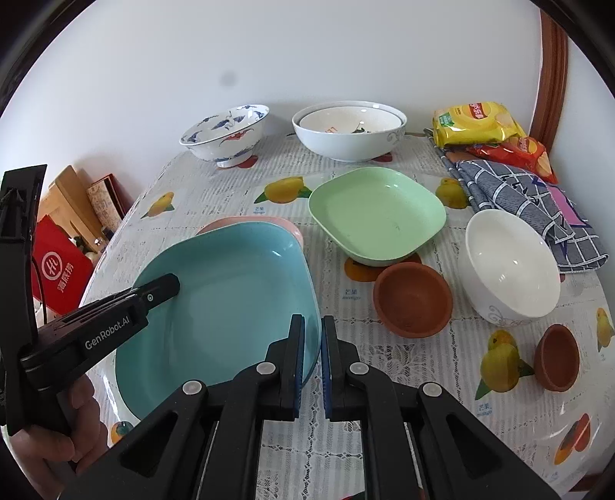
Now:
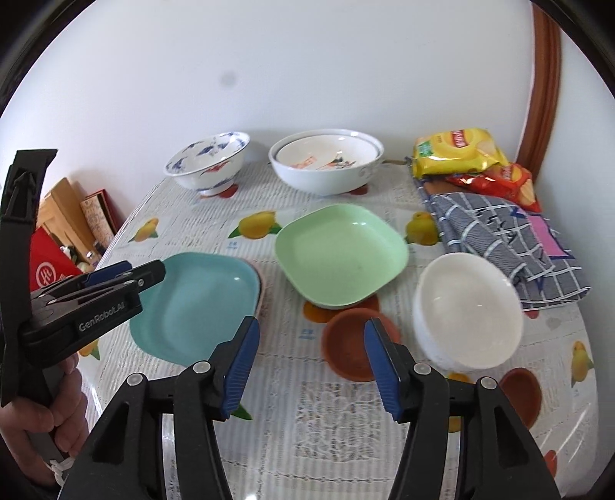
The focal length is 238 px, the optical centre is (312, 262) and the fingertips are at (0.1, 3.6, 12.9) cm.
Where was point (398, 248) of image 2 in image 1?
[434, 208]
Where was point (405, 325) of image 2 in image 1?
[449, 281]
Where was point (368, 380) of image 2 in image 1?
[423, 336]
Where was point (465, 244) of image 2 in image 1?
[496, 205]
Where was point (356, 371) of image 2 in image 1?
[409, 328]
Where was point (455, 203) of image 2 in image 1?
[482, 168]
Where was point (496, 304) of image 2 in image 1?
[533, 260]
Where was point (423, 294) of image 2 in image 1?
[469, 248]
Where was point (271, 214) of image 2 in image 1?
[298, 179]
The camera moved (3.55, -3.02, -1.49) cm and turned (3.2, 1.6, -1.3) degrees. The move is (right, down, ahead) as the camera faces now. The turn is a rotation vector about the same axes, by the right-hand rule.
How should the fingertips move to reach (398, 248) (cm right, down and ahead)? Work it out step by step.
Match in image 1: (434, 208)
Lens distortion: too large to triangulate
Depth ~ 27.5 cm
Right of the camera ~ 10.5 cm
Down from the camera ~ -1.6 cm
Offset = (right, down, depth) - fingertips = (10.5, -1.6, 27.5) - (0.1, 3.6, 12.9) = (10.4, -5.2, 14.6) cm
Between the fingers? no
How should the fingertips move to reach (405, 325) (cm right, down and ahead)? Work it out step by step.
Match in image 1: (449, 281)
Lens distortion: too large to triangulate
Depth ~ 23.2 cm
Right of the camera ~ 9.9 cm
Down from the camera ~ 6.6 cm
Offset = (right, down, depth) - fingertips = (9.9, 6.6, 23.2) - (0.1, 3.6, 12.9) = (9.8, 3.0, 10.3) cm
Between the fingers? no
